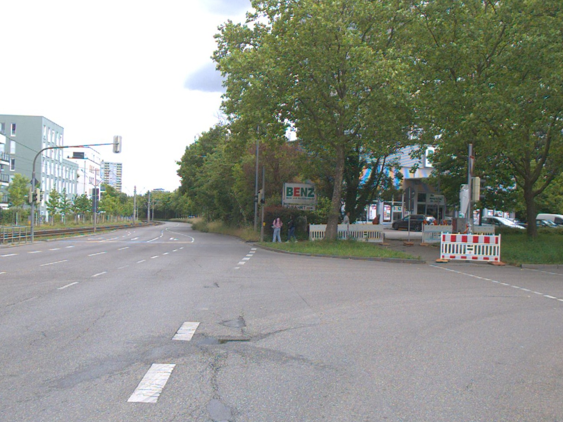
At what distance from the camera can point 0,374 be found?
646 centimetres

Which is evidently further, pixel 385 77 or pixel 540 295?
pixel 385 77

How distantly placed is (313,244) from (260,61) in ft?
30.1

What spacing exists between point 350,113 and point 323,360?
27923 millimetres

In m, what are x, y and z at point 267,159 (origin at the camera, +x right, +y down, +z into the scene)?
(-0.96, -3.36, 48.30)

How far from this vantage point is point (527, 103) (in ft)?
91.9

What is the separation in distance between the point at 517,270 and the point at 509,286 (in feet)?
21.4

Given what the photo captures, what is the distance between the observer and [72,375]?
647 centimetres

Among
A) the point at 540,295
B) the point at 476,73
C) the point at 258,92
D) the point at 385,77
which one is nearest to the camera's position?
the point at 540,295

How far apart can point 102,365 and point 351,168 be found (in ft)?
122

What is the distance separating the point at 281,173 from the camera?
51.9 meters

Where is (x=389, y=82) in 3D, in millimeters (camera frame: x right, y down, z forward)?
(4529, -5145, 29865)

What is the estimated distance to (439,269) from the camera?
23.2 m

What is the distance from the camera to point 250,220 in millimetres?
52324

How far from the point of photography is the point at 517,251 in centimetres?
2783

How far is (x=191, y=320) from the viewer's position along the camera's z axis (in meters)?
10.2

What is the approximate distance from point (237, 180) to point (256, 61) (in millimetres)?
19249

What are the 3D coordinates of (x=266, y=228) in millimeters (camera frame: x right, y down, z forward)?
(-953, 1039, 43981)

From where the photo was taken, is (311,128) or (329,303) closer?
(329,303)

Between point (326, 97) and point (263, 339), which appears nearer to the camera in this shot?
point (263, 339)

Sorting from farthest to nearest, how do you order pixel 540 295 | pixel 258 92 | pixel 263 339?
pixel 258 92
pixel 540 295
pixel 263 339

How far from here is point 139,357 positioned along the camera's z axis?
7438mm

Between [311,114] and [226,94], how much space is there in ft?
23.9
